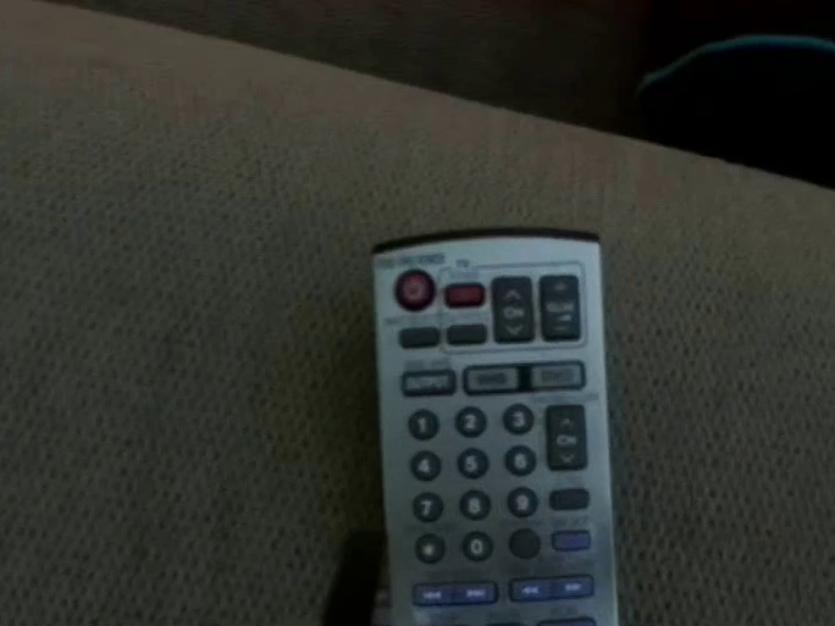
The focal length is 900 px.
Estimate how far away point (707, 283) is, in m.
0.245
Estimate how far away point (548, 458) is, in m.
0.207
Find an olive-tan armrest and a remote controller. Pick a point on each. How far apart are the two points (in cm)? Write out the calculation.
Olive-tan armrest: pixel (109, 306), depth ≈ 22.3 cm
Remote controller: pixel (499, 488), depth ≈ 20.7 cm
Difference in the image plane ≈ 10.6 cm
Depth difference = 22.3 - 20.7 = 1.6 cm
Straight-line distance = √(difference in the image plane² + depth difference²) = √(10.6² + 1.6²) = 10.7 cm
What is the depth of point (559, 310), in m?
0.207
